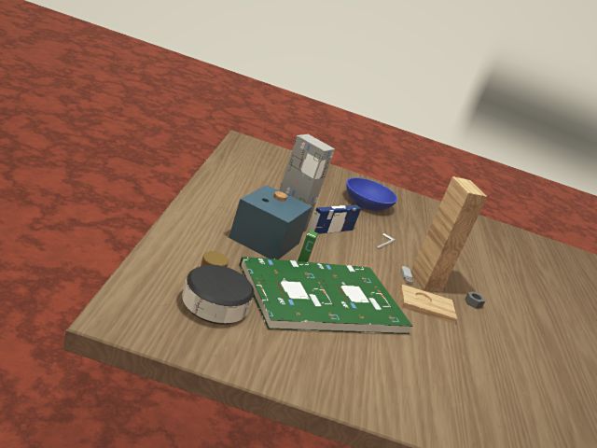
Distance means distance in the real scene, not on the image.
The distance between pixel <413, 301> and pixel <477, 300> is 12 cm.
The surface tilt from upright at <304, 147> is 0°.
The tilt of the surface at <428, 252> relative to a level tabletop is 90°.
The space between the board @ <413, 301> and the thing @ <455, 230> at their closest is 2 cm.
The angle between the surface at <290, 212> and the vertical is 90°.
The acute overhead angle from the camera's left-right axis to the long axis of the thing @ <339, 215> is 38°.
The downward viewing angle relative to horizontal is 25°.
